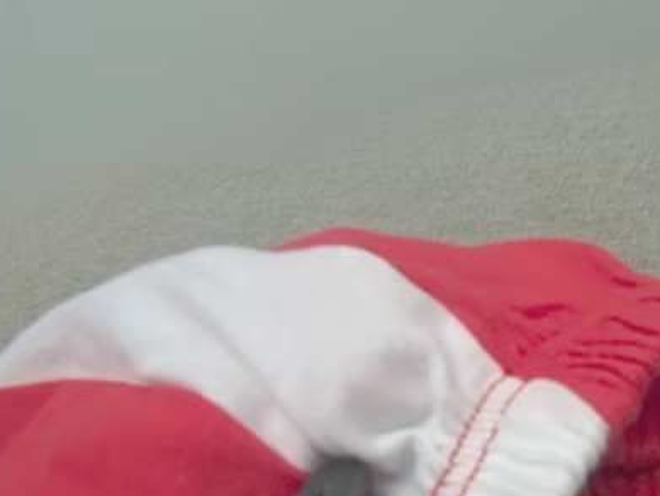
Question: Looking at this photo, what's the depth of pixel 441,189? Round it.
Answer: Approx. 27 cm.

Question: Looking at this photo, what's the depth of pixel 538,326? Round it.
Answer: Approx. 11 cm.

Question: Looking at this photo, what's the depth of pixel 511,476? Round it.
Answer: Approx. 9 cm.

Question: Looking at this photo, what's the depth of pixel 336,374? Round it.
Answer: Approx. 10 cm.

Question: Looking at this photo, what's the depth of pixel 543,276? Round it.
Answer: Approx. 12 cm.

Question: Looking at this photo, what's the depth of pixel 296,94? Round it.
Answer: Approx. 73 cm.

